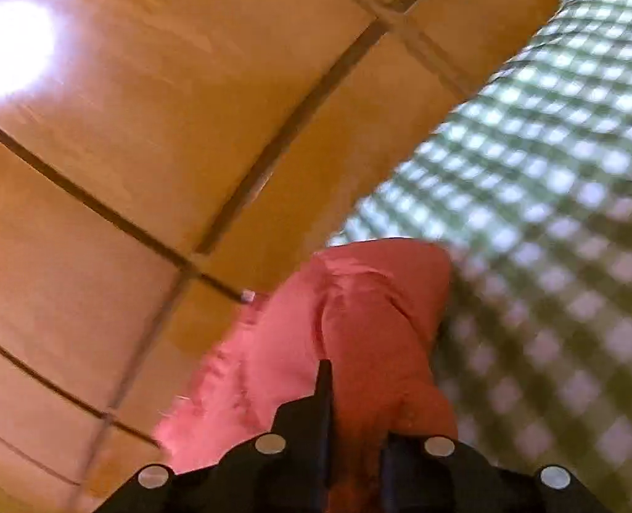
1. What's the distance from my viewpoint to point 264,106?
410 mm
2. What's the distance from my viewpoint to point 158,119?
407 mm
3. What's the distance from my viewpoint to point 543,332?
154 mm
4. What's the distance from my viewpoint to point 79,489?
765 mm
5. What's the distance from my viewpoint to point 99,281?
498 mm
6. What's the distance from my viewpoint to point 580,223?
172 mm
